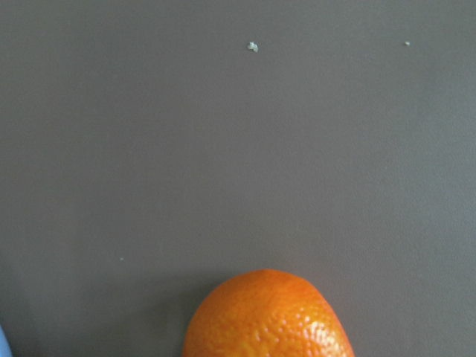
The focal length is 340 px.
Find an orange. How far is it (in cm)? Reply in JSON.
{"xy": [266, 312], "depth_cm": 12.6}
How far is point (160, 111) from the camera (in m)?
0.194
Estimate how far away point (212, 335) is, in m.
0.128
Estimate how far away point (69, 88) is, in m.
0.198
